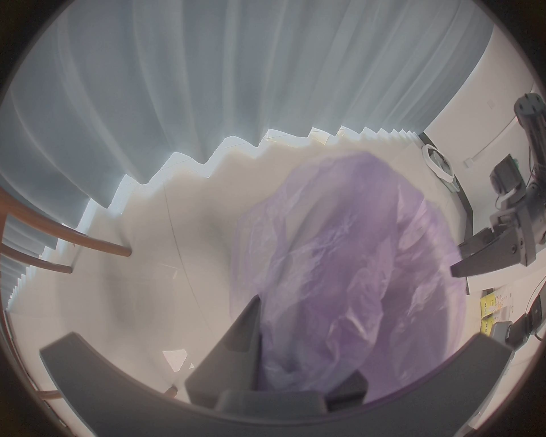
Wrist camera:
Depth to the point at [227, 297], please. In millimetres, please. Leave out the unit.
355
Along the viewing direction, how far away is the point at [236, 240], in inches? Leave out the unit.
16.3
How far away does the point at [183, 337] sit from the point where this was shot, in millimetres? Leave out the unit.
292
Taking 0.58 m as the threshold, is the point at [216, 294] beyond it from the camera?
No
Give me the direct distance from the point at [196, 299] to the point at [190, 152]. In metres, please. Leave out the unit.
0.456
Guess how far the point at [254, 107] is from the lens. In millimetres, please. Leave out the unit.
391
